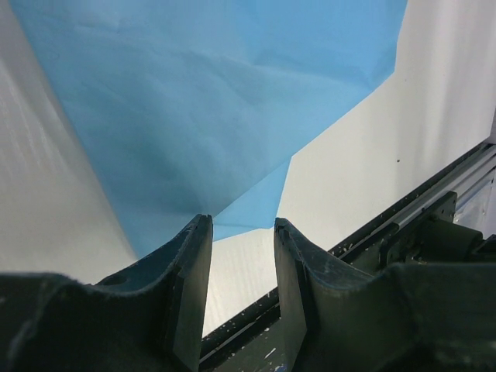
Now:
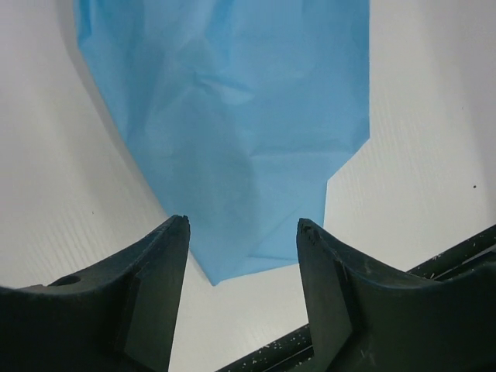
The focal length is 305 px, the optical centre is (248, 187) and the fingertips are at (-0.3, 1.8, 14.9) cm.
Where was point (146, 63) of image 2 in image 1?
out of view
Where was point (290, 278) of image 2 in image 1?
[246, 245]
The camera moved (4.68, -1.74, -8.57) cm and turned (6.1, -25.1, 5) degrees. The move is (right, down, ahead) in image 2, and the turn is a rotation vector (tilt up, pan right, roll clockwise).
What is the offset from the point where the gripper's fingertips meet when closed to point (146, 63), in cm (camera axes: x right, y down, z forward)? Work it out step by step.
In image 1: out of view, so can't triangulate
Depth by eye ≈ 19.4 cm
Right of the camera = (x − centre x) × depth / focal length = (146 − 248) × 19.4 / 305 = -6.5 cm
Down from the camera = (y − centre y) × depth / focal length = (63 − 187) × 19.4 / 305 = -7.9 cm
From the fingertips = (right, down, depth) − fingertips = (-6.5, -7.9, 19.4) − (-0.3, 1.8, 14.9) = (-6.2, -9.7, 4.5) cm
Between the fingers? no
